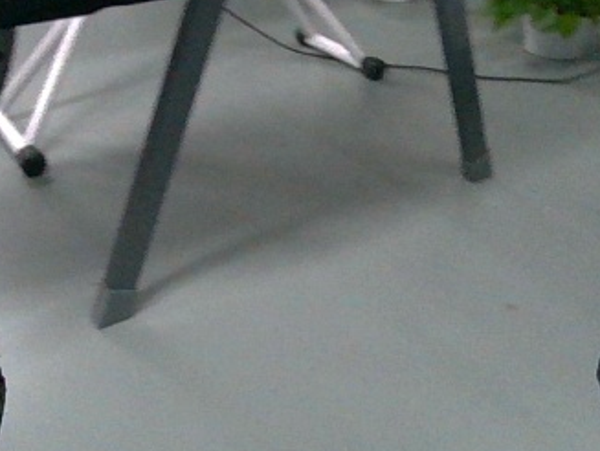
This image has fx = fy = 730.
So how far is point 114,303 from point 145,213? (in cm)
13.1
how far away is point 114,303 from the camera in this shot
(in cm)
88.6
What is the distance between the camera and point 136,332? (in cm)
88.4
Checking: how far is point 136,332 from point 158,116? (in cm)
27.5
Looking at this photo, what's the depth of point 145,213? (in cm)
83.5
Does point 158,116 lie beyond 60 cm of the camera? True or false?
true
